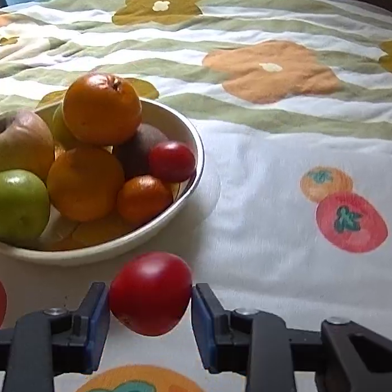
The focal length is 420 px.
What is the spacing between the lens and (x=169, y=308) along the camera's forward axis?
0.466 ft

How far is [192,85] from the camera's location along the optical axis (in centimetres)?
81.7

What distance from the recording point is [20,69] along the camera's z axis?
3.121ft

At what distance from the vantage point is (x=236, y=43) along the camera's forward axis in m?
0.958

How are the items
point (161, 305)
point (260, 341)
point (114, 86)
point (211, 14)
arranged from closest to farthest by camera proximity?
point (260, 341)
point (161, 305)
point (114, 86)
point (211, 14)

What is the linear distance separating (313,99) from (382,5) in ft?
2.748

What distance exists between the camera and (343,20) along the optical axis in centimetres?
104.0

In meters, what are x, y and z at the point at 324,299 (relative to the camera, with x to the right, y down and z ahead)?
(0.088, 0.069, 0.270)

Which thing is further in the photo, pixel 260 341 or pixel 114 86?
pixel 114 86

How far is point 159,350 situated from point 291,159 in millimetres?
209

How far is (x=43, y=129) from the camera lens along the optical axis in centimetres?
31.7

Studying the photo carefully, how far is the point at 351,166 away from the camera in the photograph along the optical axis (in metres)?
0.365

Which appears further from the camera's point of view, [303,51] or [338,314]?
[303,51]

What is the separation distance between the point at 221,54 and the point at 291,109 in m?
0.252

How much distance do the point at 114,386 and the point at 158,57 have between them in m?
0.792

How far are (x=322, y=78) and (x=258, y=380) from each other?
0.858 meters

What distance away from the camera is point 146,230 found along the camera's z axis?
27.1cm

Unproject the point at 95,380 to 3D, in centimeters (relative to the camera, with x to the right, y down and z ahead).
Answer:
(-5.9, 11.2, 23.1)

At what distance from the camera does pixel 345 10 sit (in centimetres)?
108.8

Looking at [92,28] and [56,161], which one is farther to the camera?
[92,28]

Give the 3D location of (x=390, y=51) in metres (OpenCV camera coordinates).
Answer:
(0.500, -0.359, 0.936)

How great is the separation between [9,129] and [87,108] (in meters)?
0.067

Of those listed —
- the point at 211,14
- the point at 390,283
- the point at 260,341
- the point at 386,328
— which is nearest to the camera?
the point at 260,341
